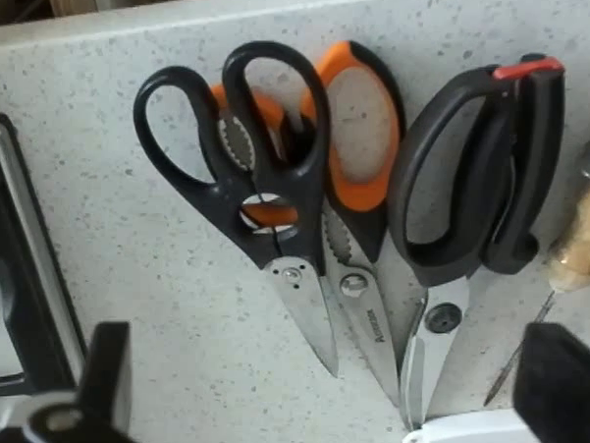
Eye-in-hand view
From the lens, the counter at (190, 308) is about 40.0cm away.
The pivot at (294, 274) sits 36.3cm from the camera.
The distance separating the pivot at (294, 274) and the counter at (190, 308) is roughly 7.2cm.
The distance between the lens and the point at (70, 217) is 36.8cm.
The distance between the camera and the point at (383, 427) comes out to 44.6cm.
In this image, the depth of the point at (434, 350) is roughly 40.0cm.
The point at (198, 286) is at a depth of 39.2cm.
Of the point at (325, 193) and the point at (463, 400), the one nearer the lens is the point at (325, 193).
